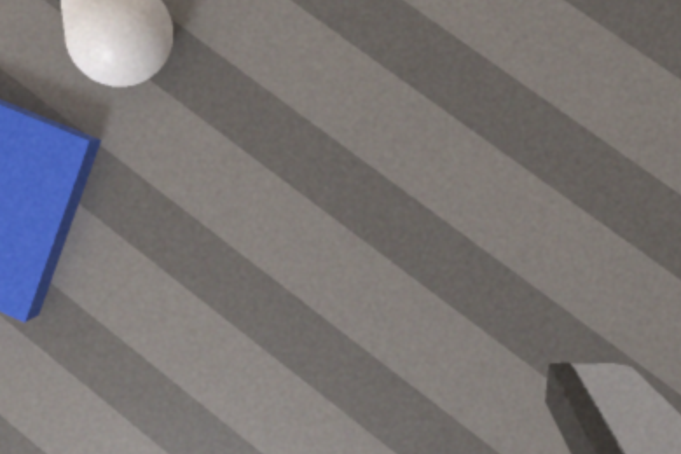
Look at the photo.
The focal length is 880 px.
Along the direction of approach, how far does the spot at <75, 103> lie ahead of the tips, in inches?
5.9

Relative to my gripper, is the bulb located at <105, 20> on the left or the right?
left

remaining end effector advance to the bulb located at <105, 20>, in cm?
12.8

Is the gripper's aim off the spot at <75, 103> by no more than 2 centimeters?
No.

